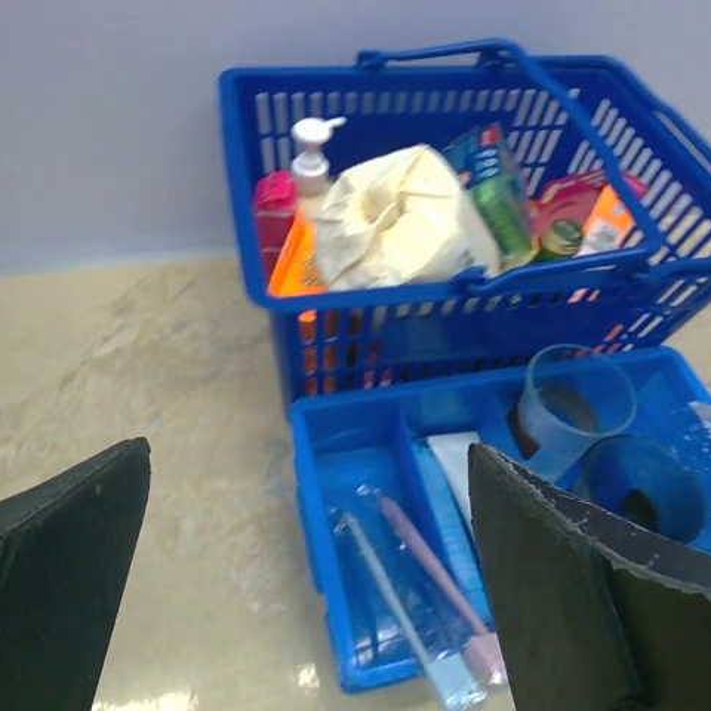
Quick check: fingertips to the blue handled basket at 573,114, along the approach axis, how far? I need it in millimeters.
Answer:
363 millimeters
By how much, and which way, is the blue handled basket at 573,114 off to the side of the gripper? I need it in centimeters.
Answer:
right by 19.6 centimeters
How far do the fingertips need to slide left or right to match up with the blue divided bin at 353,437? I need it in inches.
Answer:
right by 0.9 inches
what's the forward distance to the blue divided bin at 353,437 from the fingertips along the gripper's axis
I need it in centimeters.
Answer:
19.4 centimeters
